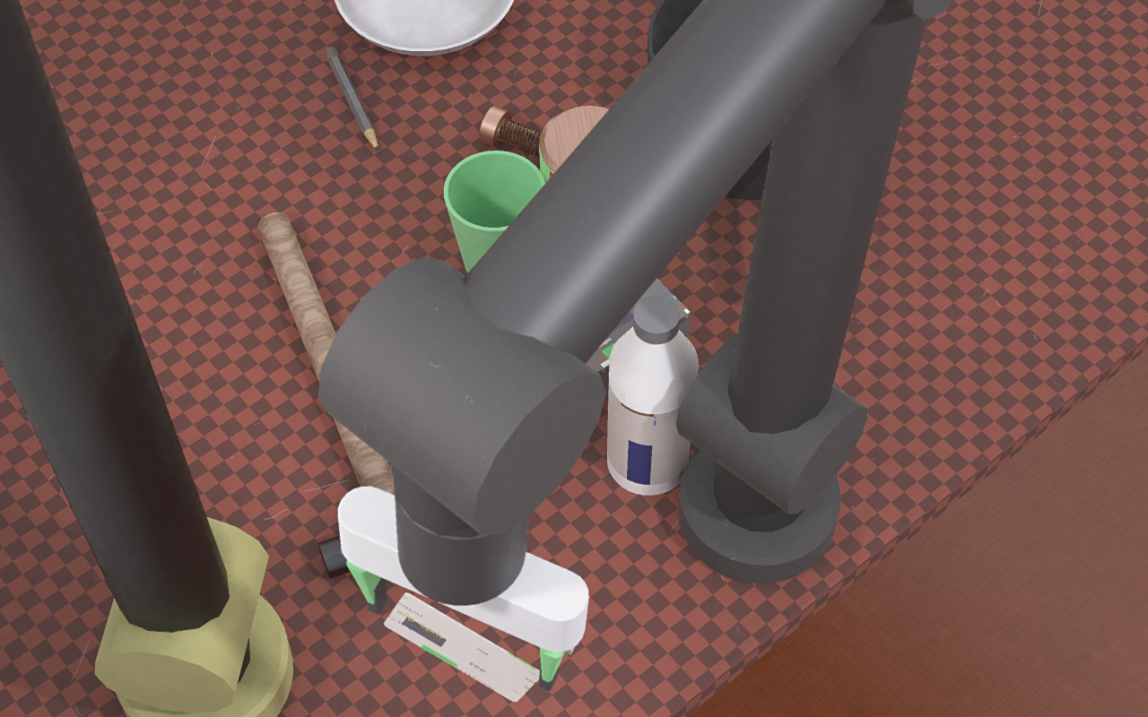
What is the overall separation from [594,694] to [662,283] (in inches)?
12.55

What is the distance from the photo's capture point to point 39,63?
0.827m

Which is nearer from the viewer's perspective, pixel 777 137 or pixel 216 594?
pixel 777 137

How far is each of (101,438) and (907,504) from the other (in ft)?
2.046

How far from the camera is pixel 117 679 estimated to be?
1.221 metres

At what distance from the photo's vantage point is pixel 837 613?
2240 mm

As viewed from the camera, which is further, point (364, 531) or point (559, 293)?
point (364, 531)

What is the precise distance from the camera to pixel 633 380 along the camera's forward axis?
1.290m

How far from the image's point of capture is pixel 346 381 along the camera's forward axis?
83.7cm

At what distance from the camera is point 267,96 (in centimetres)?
160.8

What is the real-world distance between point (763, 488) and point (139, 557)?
400mm

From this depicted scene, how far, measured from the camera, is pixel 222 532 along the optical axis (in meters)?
1.231

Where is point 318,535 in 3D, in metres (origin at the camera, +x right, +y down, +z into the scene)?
(-0.180, 0.125, 1.383)

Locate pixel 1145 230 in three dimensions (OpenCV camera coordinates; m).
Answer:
(0.447, -0.100, 1.530)

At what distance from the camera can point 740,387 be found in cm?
122.5

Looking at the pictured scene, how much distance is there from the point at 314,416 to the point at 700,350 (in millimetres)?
291

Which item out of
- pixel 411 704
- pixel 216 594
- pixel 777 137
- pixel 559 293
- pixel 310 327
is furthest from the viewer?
pixel 310 327

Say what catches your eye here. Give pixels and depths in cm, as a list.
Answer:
- cup [488, 198]: 149.4 cm
- pencil [352, 95]: 159.6 cm
